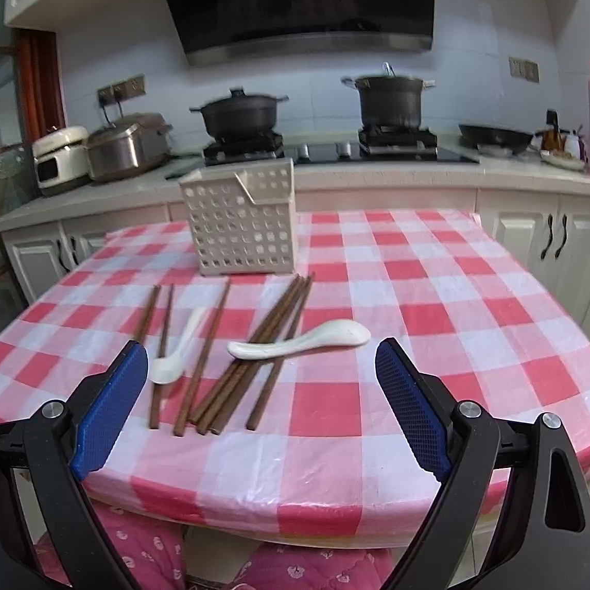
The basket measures 14.8 cm across.
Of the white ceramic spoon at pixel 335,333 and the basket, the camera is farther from the basket.
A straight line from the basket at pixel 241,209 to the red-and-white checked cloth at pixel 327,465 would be 31.9 cm long.
